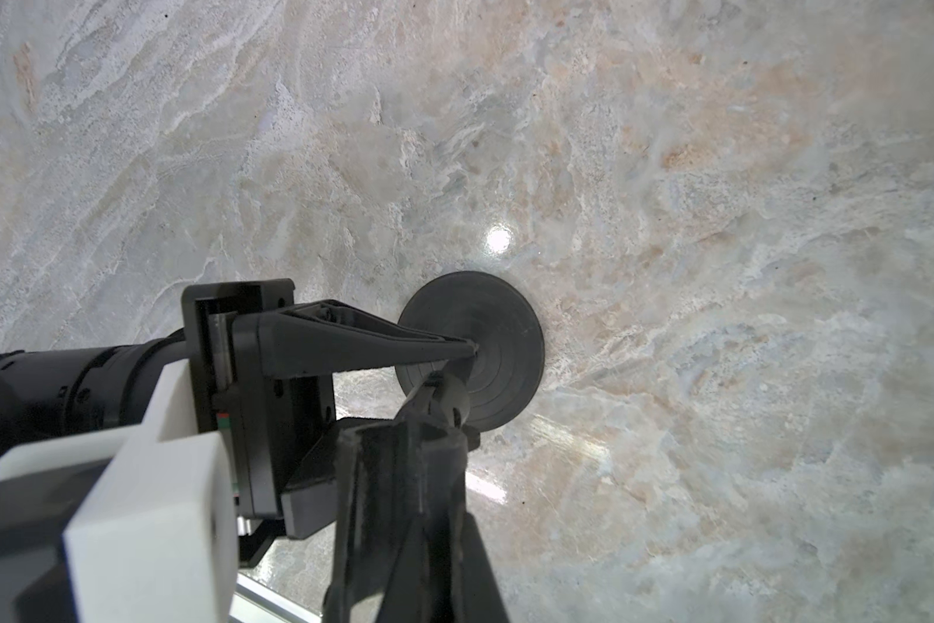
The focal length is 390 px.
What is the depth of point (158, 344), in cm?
16.1
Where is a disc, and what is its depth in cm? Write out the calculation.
Position in the image: (469, 306)
Edges: (439, 277), (526, 405)
Size in the image = sqrt((526 - 439)**2 + (405 - 277)**2) = 155 px
Physical size ~ 11.1 cm
Distance from the camera = focal length * physical size / size in the image = 390 * 11.1 / 155 = 27.9 cm
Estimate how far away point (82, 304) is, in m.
0.347
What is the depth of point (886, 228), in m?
0.262
